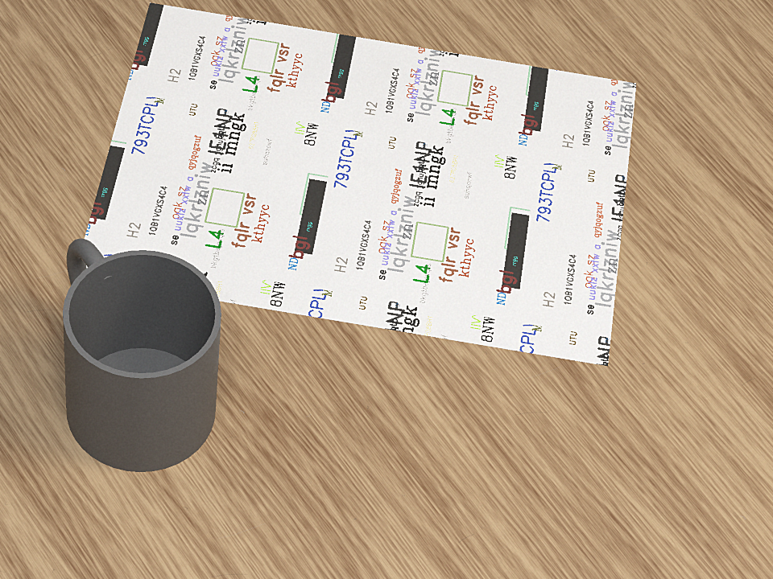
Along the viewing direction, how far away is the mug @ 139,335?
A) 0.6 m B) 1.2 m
B
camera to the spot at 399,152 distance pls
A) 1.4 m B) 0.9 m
A
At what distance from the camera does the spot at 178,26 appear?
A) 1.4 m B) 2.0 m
A
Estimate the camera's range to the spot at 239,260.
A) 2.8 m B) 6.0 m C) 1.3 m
C
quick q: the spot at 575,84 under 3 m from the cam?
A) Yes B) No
A
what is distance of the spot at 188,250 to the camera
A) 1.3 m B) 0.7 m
A
